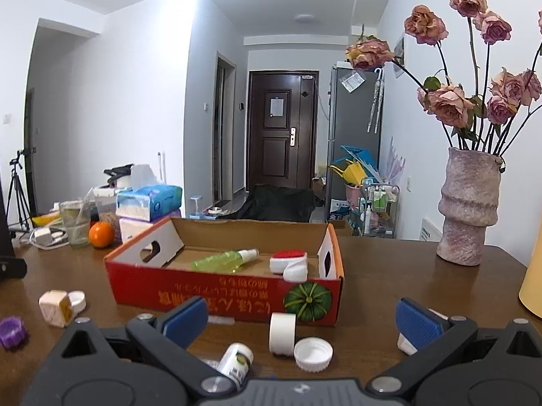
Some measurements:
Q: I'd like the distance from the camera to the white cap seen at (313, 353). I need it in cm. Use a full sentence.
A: The range from the camera to the white cap seen at (313, 353) is 29 cm.
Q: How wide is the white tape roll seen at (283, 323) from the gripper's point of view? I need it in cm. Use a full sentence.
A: The real-world width of the white tape roll seen at (283, 323) is close to 3 cm.
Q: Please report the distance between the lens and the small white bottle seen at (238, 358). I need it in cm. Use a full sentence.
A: The camera's distance to the small white bottle seen at (238, 358) comes out to 26 cm.
